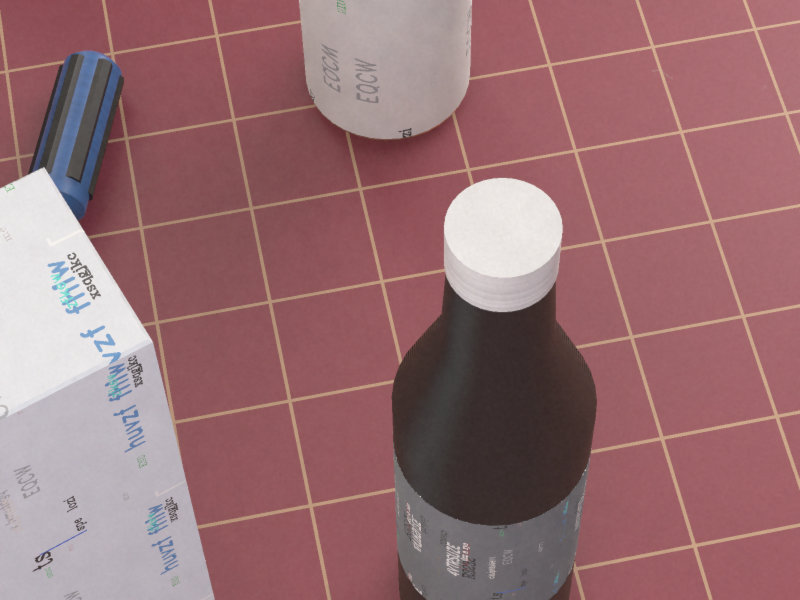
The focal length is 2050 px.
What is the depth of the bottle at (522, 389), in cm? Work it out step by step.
Actual size ≈ 5.8 cm
Opposite edges: (393, 389), (595, 389)
Size in the image = 595 - 393 = 202 px
Distance from the camera = focal length · actual size / size in the image = 2050 · 5.8 / 202 = 58.9 cm
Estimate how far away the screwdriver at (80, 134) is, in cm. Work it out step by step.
Actual size ≈ 2.6 cm
Opposite edges: (43, 123), (107, 142)
Size in the image = √((107 - 43)² + (142 - 123)²) = 67 px
Distance from the camera = focal length · actual size / size in the image = 2050 · 2.6 / 67 = 79.6 cm
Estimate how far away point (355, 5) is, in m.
0.741
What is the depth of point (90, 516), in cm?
48.5
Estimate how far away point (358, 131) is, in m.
0.809
